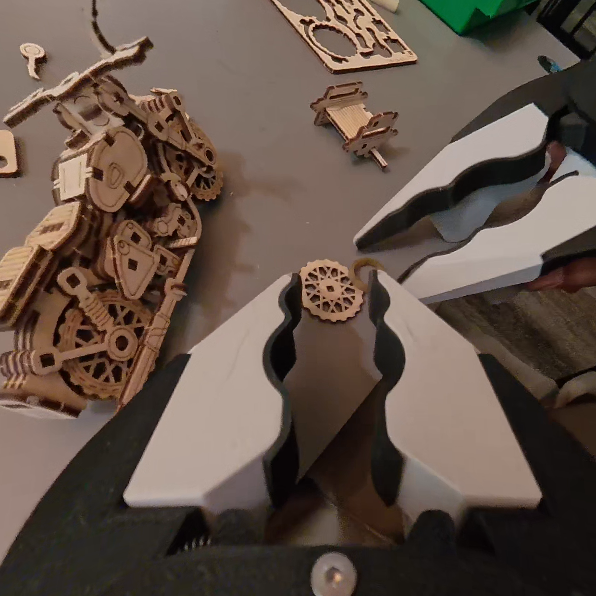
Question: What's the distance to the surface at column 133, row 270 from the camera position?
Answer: 0.127 m

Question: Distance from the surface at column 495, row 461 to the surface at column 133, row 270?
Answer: 0.112 m

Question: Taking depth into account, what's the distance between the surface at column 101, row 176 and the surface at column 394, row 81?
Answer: 0.234 m

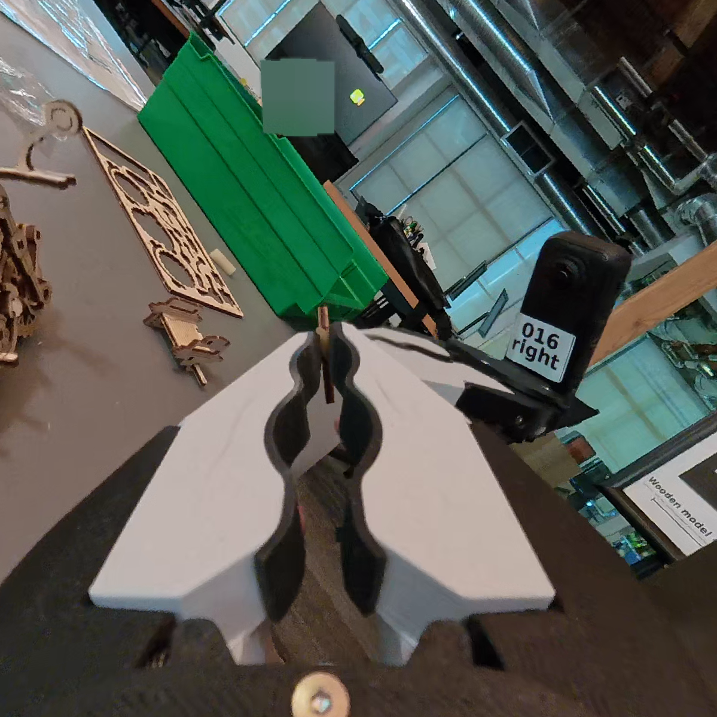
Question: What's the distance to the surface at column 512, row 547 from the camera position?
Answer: 0.071 m

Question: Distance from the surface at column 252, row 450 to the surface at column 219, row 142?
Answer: 0.472 m

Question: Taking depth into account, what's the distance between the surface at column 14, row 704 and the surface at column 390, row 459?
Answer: 0.061 m

